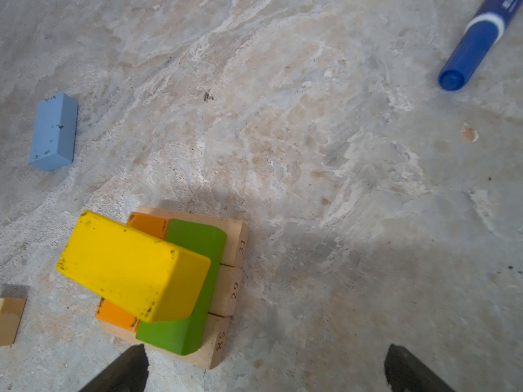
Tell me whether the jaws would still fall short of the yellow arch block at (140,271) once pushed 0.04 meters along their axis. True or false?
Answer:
False
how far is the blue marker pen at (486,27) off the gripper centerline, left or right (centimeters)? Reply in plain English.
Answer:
In the left-right direction, the blue marker pen at (486,27) is displaced from the claw by 12.5 centimeters to the right.
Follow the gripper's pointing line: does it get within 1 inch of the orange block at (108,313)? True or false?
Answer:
False
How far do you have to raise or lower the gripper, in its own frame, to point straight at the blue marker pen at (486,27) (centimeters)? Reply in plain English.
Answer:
For the arm to point straight at the blue marker pen at (486,27), its up/down shift in the gripper frame is 11.6 centimeters up.
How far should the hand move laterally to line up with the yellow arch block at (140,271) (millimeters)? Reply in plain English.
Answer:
Compared with the fingertips, the yellow arch block at (140,271) sits off to the side by 48 millimeters to the left.
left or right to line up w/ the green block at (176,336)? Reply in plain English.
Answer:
With respect to the fingers, the green block at (176,336) is located on the left.
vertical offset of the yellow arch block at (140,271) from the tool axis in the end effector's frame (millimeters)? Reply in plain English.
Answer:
For the arm to point straight at the yellow arch block at (140,271), its up/down shift in the gripper's own frame is 26 millimeters up.
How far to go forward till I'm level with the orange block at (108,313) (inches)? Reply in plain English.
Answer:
The gripper's remaining advance to be level with the orange block at (108,313) is 1.4 inches.
